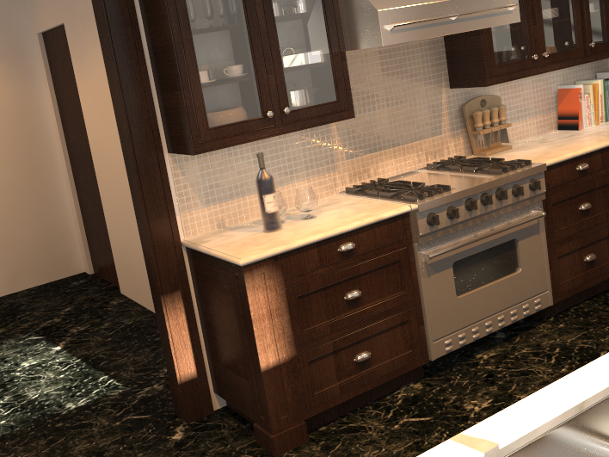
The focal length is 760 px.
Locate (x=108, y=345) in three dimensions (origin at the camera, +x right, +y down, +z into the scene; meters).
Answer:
(-1.30, 0.77, 5.09)

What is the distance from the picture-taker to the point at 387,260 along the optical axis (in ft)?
11.9

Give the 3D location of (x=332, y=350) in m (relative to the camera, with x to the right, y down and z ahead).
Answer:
(0.13, 0.56, 3.53)

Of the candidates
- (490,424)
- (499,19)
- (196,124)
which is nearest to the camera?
(490,424)

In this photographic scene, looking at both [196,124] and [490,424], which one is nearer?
[490,424]

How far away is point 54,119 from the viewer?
21.8 ft

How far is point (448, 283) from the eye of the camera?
12.6ft

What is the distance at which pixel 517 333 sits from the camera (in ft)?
13.9

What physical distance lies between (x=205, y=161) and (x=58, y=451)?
1.58m

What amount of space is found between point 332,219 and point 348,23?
3.15ft

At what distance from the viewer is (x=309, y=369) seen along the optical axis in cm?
347

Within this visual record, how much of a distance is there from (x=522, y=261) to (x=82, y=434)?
8.09 ft

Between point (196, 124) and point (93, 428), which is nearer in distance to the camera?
point (196, 124)

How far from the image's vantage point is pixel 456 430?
3.38 metres

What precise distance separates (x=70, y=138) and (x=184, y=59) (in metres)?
3.53

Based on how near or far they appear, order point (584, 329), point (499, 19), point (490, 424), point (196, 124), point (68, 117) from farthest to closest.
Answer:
point (68, 117)
point (584, 329)
point (499, 19)
point (196, 124)
point (490, 424)

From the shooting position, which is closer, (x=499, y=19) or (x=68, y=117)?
(x=499, y=19)

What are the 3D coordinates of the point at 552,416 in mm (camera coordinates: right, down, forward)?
(523, 396, 1637)

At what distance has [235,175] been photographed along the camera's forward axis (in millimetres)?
3824

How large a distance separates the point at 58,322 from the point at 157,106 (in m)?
2.77

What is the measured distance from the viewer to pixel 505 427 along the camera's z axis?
1.61m

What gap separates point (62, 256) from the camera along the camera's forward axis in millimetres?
6941

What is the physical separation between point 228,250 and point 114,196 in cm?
259
